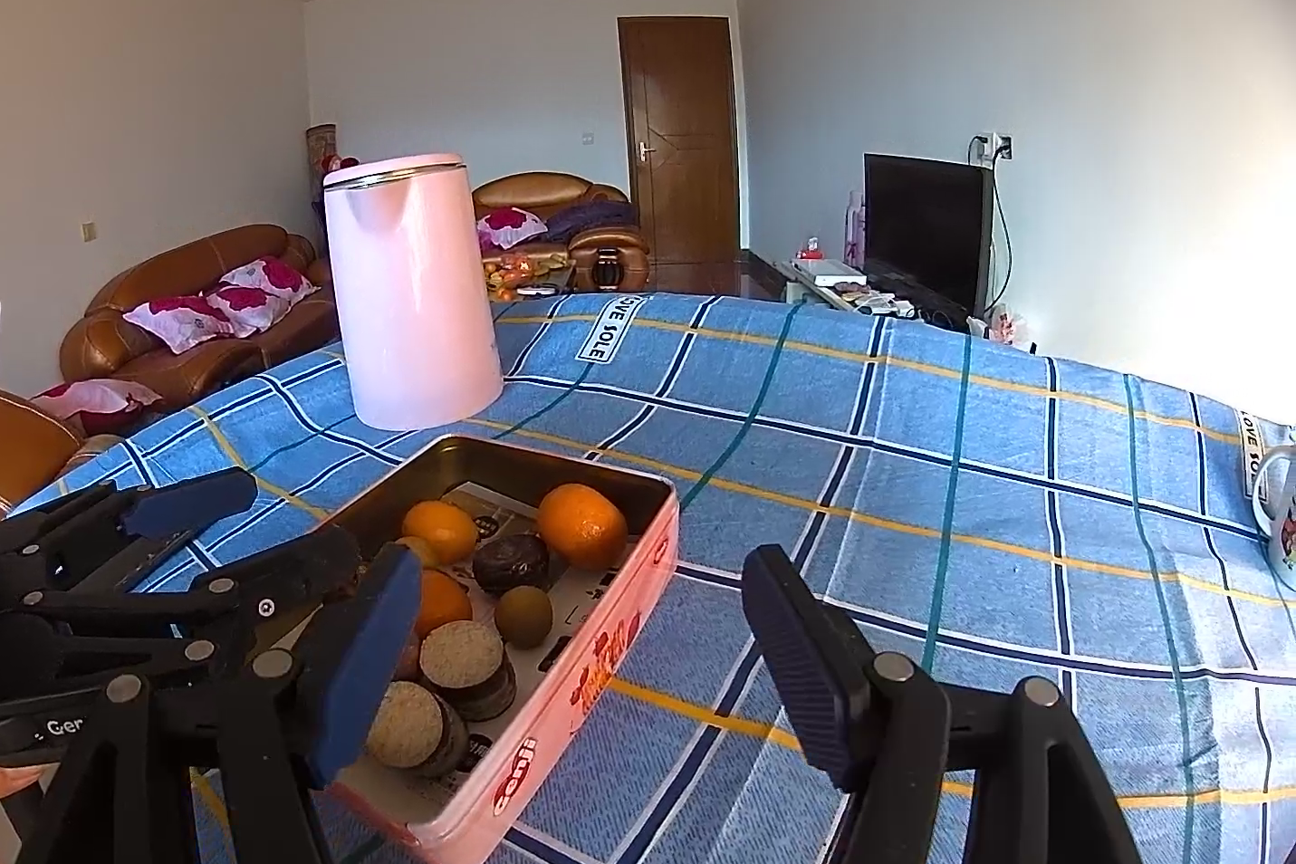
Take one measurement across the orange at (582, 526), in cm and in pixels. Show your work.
Physical span ≈ 3.4 cm
Edges: (561, 553), (606, 498)
Span in pixels = √((606 - 561)² + (553 - 498)²) = 71 px
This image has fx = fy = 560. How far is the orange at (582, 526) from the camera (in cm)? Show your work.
Depth = focal length × physical span / span in pixels = 560 × 3.4 / 71 = 26.8 cm
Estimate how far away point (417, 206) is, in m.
0.38
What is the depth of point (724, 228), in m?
4.29
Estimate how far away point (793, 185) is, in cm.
309.8
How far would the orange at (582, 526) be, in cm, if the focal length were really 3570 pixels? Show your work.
Depth = focal length × physical span / span in pixels = 3570 × 3.4 / 71 = 171.0 cm
